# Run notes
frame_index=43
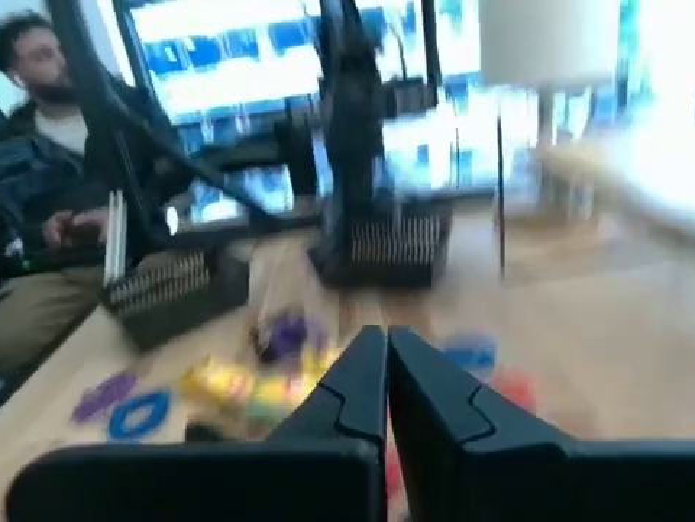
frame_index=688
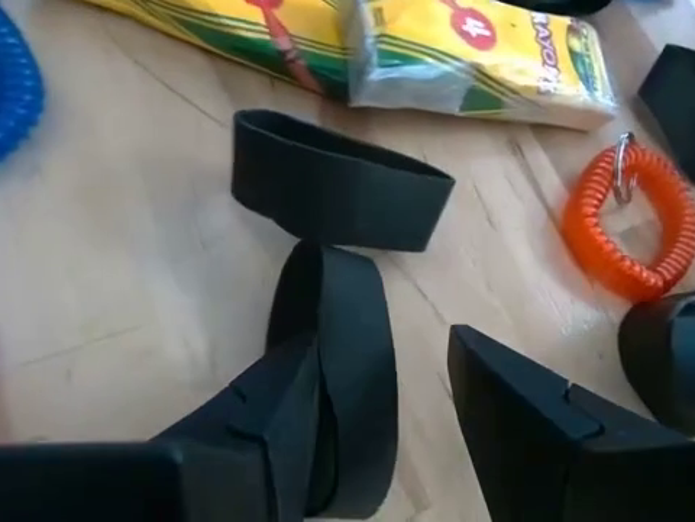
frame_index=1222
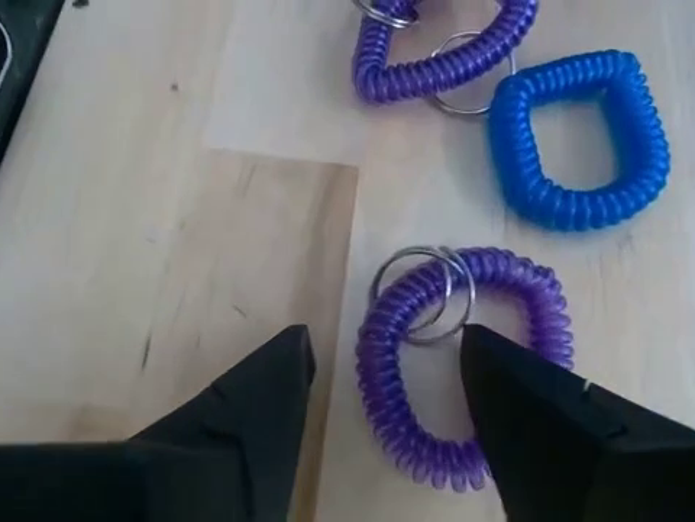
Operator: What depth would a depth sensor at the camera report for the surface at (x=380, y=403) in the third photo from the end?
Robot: 6.8 cm
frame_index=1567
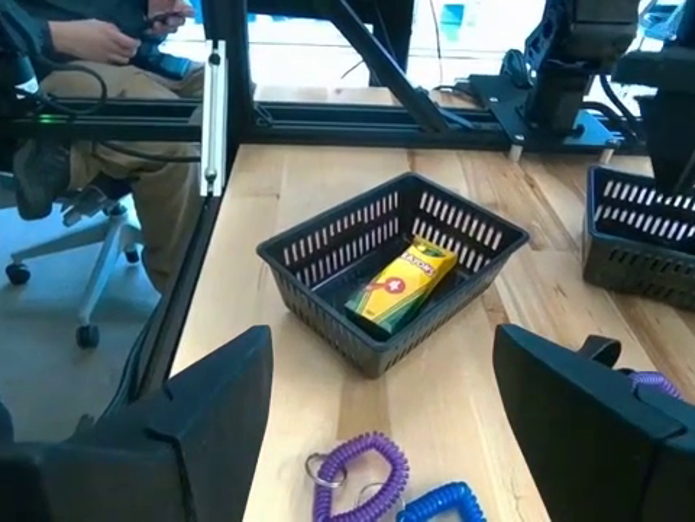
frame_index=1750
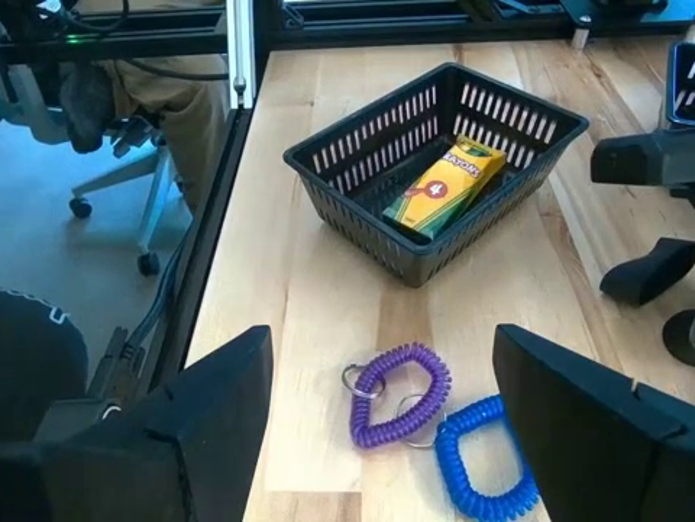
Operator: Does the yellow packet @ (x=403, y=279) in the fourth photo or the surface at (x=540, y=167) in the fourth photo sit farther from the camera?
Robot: the surface at (x=540, y=167) in the fourth photo
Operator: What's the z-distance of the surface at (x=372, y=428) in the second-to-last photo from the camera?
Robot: 26.7 cm
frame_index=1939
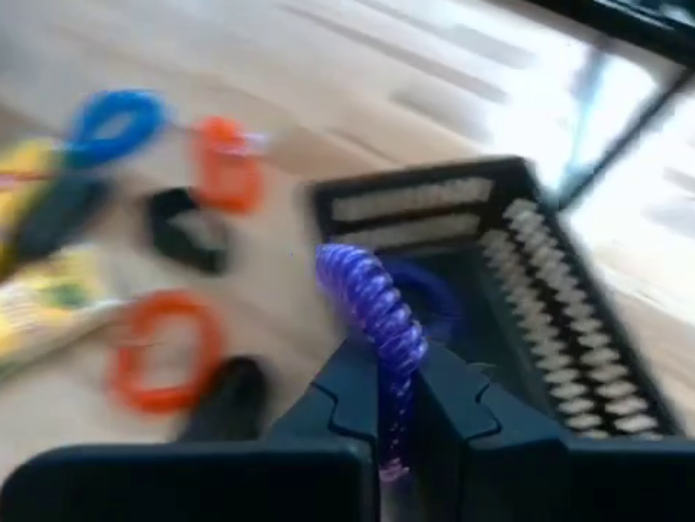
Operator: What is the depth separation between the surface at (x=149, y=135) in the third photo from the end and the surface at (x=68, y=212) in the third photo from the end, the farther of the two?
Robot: 61.0 cm
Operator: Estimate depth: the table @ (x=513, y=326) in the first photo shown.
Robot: 42.7 cm
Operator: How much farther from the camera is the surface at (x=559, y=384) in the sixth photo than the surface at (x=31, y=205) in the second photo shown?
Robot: 10.6 cm
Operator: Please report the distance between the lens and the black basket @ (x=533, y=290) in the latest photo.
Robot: 22.7 cm
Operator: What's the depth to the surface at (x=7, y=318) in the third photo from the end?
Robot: 136.4 cm
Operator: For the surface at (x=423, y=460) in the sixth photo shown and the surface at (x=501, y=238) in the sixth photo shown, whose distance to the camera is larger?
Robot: the surface at (x=501, y=238) in the sixth photo shown
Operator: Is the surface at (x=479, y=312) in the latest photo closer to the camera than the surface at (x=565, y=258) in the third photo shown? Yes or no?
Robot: no
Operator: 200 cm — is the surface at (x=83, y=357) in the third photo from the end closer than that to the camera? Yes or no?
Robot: yes
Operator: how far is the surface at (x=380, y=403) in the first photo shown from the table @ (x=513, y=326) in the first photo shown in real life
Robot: 39.0 cm
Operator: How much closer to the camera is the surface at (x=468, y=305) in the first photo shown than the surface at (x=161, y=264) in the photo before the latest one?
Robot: 91.9 cm
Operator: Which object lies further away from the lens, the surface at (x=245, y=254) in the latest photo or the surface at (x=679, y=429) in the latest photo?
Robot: the surface at (x=245, y=254) in the latest photo
